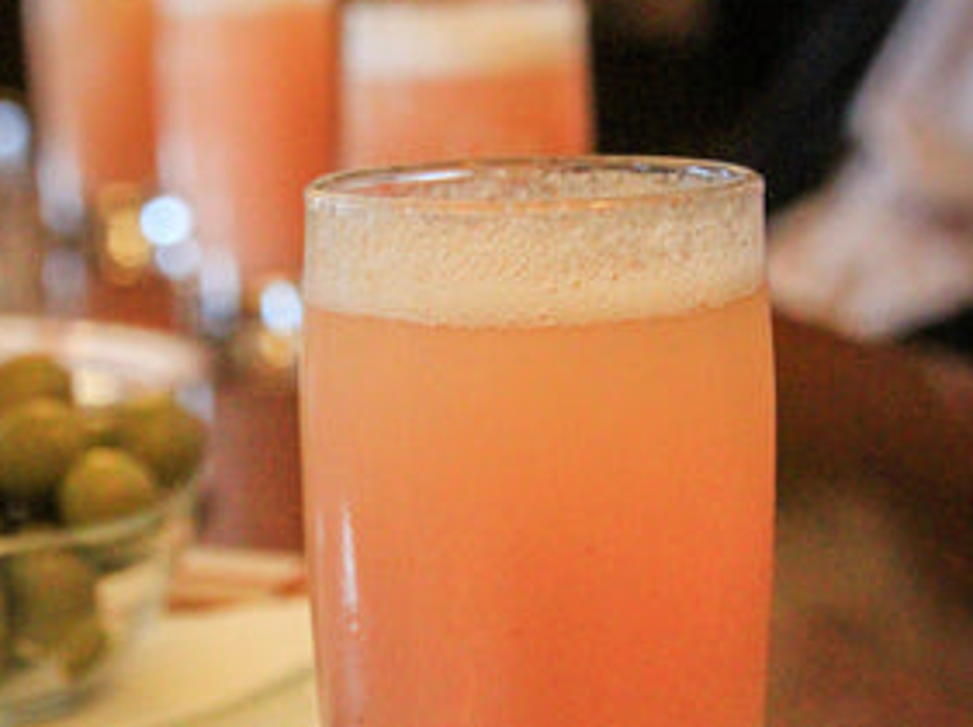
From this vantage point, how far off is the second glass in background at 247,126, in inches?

34.9

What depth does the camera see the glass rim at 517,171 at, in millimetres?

453

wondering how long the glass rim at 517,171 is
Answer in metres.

0.062

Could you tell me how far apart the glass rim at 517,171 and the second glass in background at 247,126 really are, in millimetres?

441

